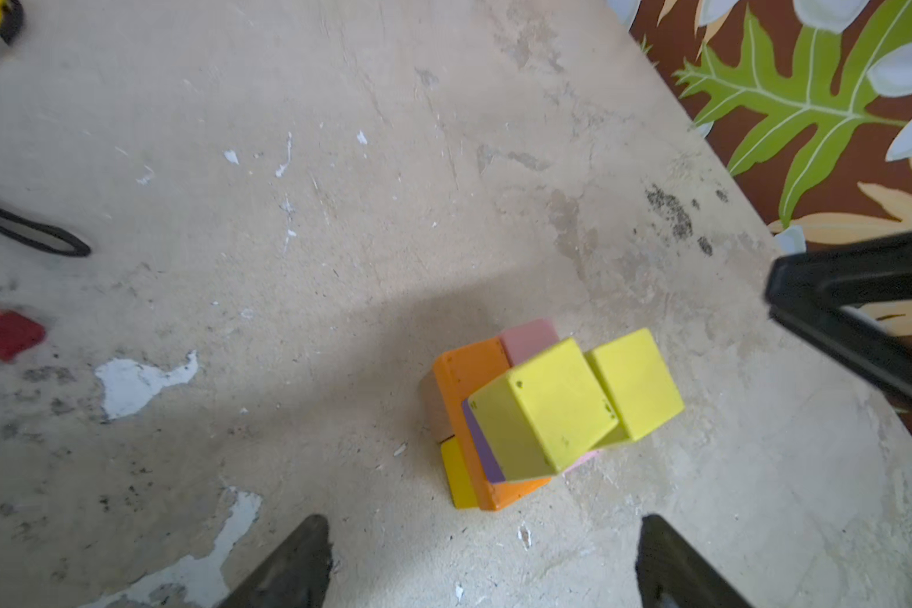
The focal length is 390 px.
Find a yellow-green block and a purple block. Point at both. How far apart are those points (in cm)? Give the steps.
Yellow-green block: pixel (543, 412), depth ≈ 11.0 cm
Purple block: pixel (493, 471), depth ≈ 13.7 cm
Offset across the image ≈ 2.9 cm
Depth offset = 13.7 − 11.0 = 2.7 cm
Total distance = √(offset across the image² + depth offset²) = √(2.9² + 2.7²) = 4.0 cm
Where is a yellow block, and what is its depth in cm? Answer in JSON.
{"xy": [461, 497], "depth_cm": 16.9}
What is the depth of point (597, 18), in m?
0.47
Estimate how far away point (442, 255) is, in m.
0.23
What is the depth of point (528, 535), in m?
0.19
